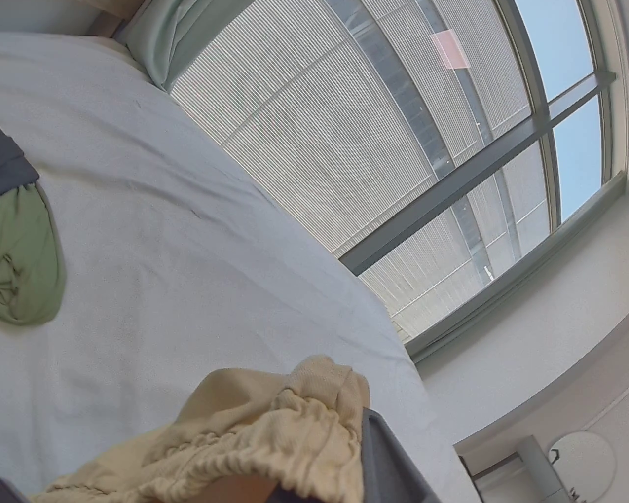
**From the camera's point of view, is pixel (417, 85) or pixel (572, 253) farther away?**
Pixel (572, 253).

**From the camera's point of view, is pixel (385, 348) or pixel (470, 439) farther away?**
Pixel (470, 439).

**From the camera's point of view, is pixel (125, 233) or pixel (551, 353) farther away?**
Pixel (551, 353).

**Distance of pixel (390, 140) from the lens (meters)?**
Approx. 1.23 m.

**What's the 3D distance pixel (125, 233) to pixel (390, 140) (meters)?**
Approx. 1.25 m.

